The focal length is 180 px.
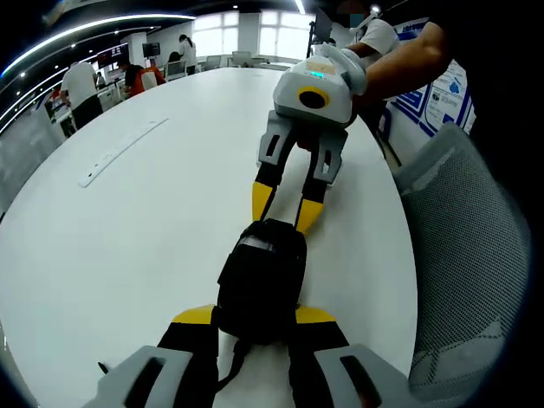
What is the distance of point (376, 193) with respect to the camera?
0.936 feet

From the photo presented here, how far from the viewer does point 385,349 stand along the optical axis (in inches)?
4.78

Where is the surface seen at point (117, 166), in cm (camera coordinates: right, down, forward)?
(-30.3, -8.1, 26.2)

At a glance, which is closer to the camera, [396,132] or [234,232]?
[234,232]

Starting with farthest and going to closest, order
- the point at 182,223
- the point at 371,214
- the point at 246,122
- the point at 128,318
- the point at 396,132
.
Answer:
the point at 396,132 > the point at 246,122 > the point at 371,214 > the point at 182,223 > the point at 128,318

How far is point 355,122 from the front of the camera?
1.761 feet

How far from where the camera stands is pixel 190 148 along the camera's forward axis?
1.013ft

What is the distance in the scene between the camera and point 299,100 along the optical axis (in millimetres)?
144

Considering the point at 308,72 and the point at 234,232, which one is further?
the point at 234,232

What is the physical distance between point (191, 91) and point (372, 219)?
0.816m

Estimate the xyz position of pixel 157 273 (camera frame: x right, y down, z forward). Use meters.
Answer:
(-0.120, 0.071, 0.155)

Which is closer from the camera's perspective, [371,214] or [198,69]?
[371,214]

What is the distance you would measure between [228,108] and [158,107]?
0.278 metres

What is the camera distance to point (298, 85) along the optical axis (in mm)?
130

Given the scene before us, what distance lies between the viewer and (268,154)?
0.190 metres

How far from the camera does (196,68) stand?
11.383ft

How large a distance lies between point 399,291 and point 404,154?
2.470 meters

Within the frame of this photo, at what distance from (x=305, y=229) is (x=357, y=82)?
156mm

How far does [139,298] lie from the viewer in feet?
0.432

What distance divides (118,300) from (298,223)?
0.214 metres

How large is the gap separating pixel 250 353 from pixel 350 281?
0.128m

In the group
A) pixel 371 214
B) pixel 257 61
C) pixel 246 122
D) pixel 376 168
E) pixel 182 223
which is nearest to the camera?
pixel 182 223

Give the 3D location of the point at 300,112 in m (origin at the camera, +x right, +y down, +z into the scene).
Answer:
(0.028, -0.089, 0.161)
